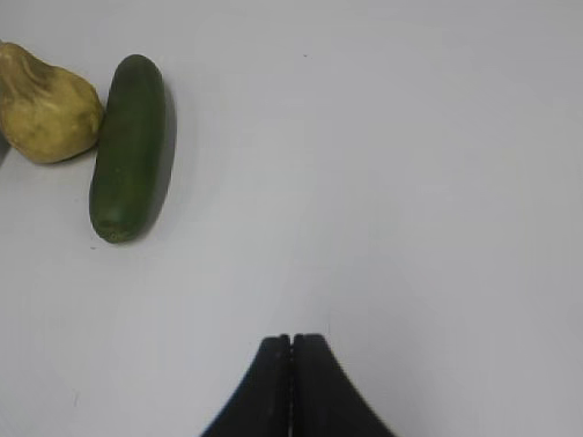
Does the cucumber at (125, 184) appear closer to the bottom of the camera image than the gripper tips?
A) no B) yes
A

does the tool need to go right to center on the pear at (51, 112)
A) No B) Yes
A

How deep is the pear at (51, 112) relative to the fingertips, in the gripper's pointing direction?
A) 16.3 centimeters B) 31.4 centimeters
B

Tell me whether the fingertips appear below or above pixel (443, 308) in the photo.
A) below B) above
A

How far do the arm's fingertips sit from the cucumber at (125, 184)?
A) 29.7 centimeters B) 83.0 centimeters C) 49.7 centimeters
A

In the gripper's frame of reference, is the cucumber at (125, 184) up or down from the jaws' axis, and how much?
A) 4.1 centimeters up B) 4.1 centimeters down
B

